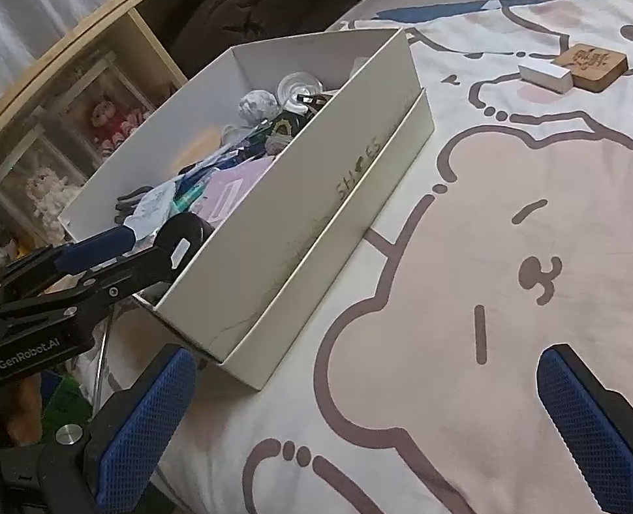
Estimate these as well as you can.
Compute the norm of the vector from the surface at (x=382, y=320) to the surface at (x=125, y=476).
about 21.6 centimeters
Check if the surface at (x=225, y=186) is closer to camera than the surface at (x=397, y=481). True or false?
false
Camera distance of the surface at (x=526, y=148)?
about 29.9 centimeters
How far does the camera sit from the surface at (x=589, y=135)?
about 26.7 centimeters
The surface at (x=397, y=481) to the surface at (x=225, y=186), how far?
about 24.3 centimeters
distance the surface at (x=526, y=148) and the surface at (x=134, y=359)
about 41.7 centimeters
How much distance separates the camera from the surface at (x=382, y=320)?
about 26.8 centimeters
The surface at (x=134, y=359) or the surface at (x=125, y=476): which one is nearer the camera?
the surface at (x=125, y=476)
